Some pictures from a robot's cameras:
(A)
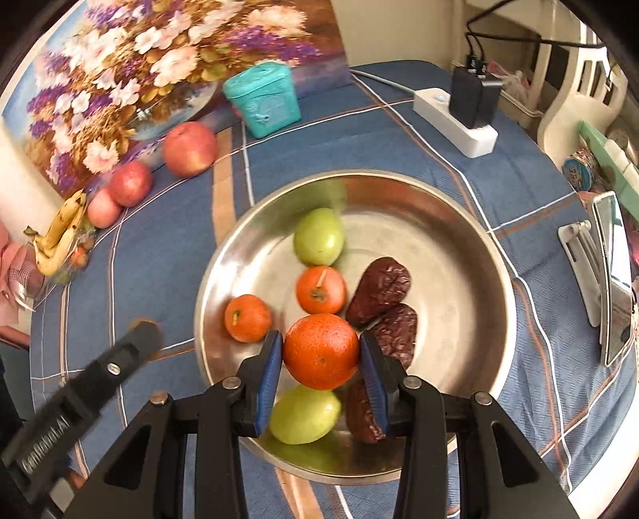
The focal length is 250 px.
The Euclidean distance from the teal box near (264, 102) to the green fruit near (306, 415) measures 31.4cm.
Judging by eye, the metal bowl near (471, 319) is 15.2cm from the camera.
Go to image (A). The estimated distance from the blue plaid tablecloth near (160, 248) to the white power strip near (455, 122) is 36.5cm.
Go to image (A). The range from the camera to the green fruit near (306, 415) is 13.0cm.
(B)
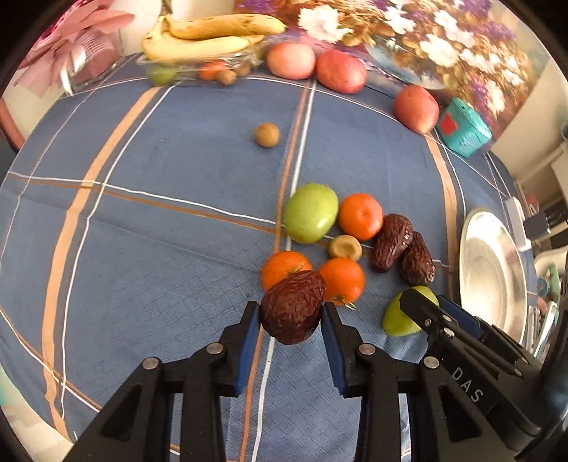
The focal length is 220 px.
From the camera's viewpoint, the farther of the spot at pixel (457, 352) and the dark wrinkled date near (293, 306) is the dark wrinkled date near (293, 306).
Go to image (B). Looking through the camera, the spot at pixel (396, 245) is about 16.7cm away.
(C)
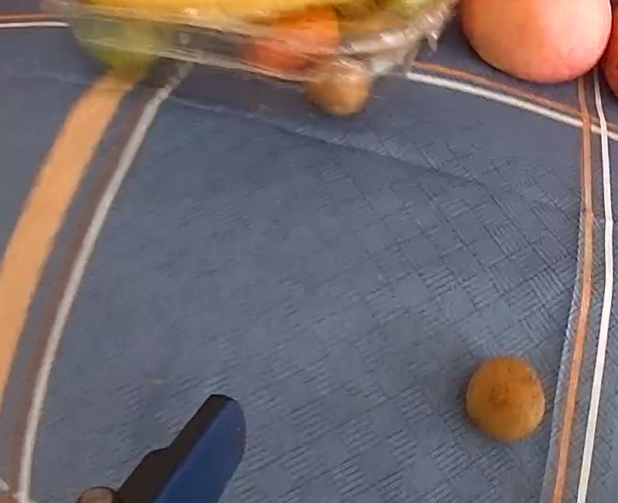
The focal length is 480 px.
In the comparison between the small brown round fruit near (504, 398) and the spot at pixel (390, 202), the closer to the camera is the small brown round fruit near (504, 398).
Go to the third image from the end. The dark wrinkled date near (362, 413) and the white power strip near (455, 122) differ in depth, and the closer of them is the dark wrinkled date.
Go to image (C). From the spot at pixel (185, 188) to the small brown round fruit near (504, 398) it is 13.7cm.
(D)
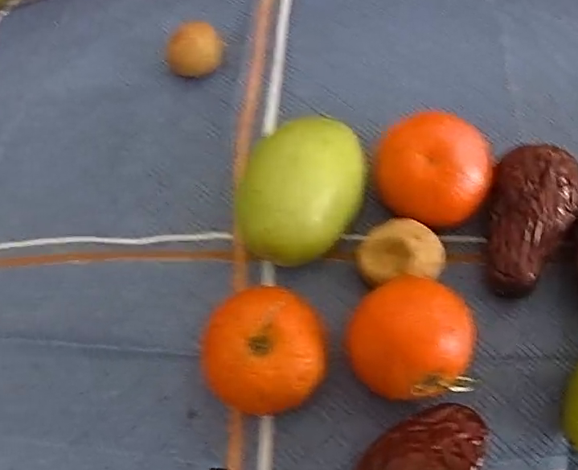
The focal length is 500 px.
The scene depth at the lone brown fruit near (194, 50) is 20.0cm.
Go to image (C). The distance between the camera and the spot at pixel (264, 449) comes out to 14.3cm.
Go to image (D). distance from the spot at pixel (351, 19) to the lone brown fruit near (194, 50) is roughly 7.3cm
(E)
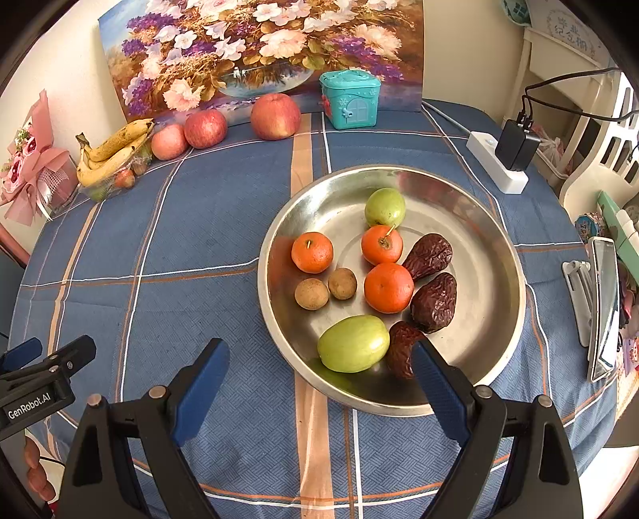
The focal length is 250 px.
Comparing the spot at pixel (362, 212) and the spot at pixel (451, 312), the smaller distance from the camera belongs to the spot at pixel (451, 312).
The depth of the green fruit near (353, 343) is 15.4cm.
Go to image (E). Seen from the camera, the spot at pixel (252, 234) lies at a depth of 24.2cm.
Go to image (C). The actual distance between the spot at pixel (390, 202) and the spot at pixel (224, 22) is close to 9.1cm.
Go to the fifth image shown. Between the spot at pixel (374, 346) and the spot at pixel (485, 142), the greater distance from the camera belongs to the spot at pixel (485, 142).
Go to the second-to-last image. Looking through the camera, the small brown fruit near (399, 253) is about 14.5cm away.
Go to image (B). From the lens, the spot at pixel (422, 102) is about 21.4cm away.
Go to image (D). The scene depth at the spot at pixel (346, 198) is 14.9cm.
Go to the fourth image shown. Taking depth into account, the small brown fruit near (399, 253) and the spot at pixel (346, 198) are 2.3cm apart.
